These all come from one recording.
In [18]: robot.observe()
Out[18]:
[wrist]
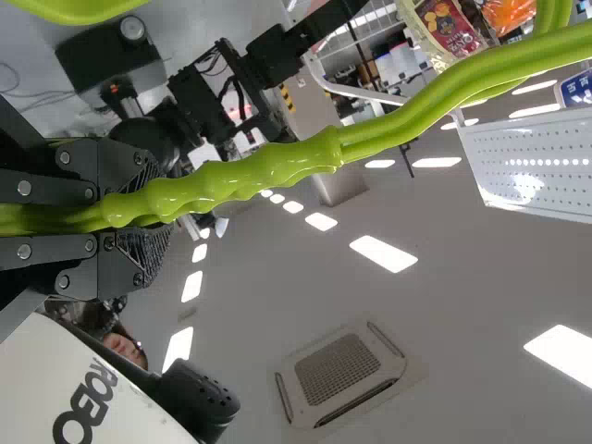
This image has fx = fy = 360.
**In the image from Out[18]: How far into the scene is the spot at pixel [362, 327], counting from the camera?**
257 cm

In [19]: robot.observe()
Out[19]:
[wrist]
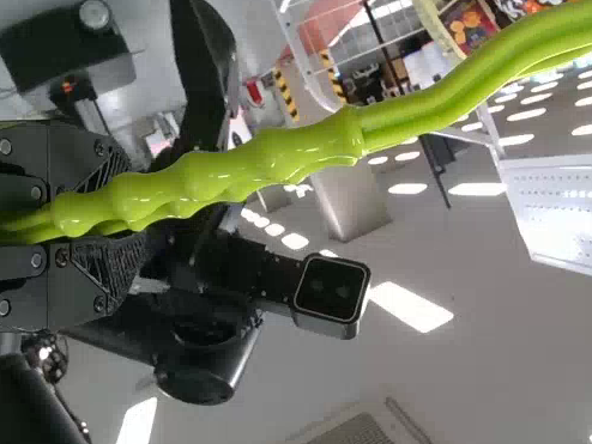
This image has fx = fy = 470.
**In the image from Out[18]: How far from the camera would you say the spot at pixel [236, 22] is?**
305 cm

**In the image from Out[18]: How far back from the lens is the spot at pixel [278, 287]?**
368 cm

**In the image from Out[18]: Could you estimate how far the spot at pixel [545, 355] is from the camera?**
180 cm

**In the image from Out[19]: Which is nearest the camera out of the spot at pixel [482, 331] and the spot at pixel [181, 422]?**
the spot at pixel [482, 331]

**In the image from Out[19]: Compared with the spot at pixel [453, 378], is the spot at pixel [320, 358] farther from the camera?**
yes

